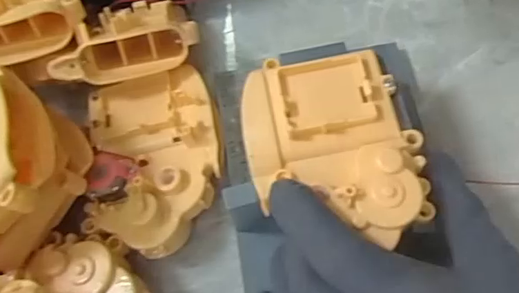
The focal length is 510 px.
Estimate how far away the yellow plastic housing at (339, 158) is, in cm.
22.2
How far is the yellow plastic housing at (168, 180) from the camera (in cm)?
25.9
